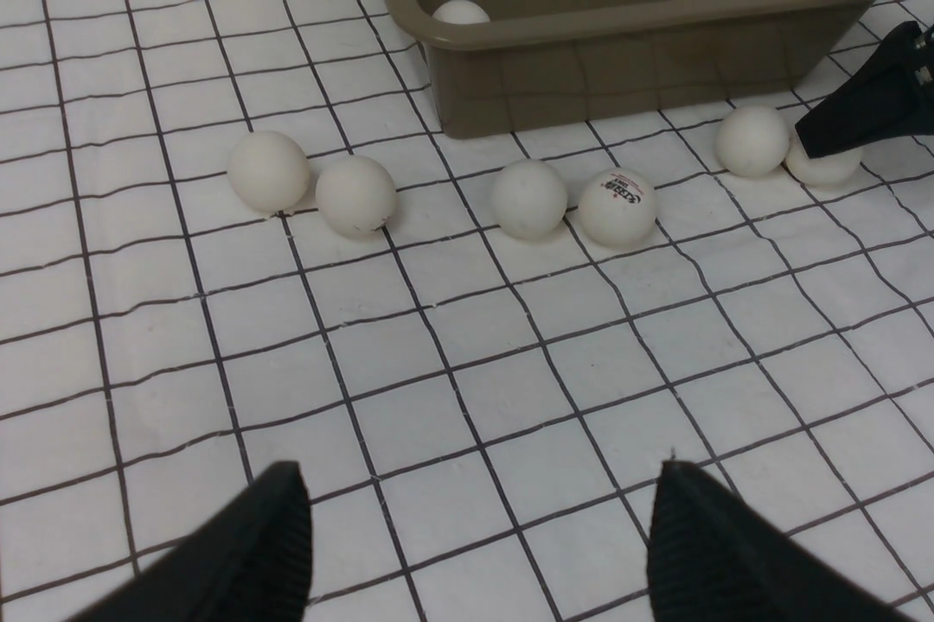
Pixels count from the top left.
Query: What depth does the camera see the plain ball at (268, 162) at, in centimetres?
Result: 39.2 cm.
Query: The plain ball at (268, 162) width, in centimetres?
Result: 4.1 cm.
